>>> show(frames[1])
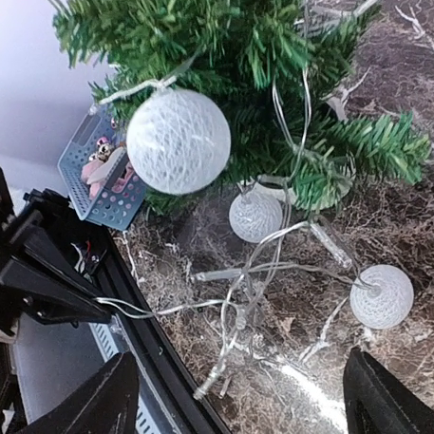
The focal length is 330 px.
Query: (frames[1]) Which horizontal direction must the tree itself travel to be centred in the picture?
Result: right
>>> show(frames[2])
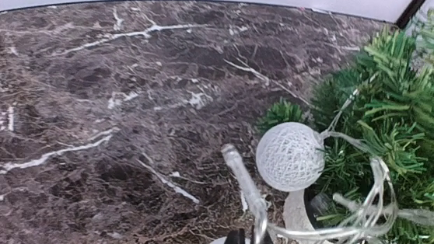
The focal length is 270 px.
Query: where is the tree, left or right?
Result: right
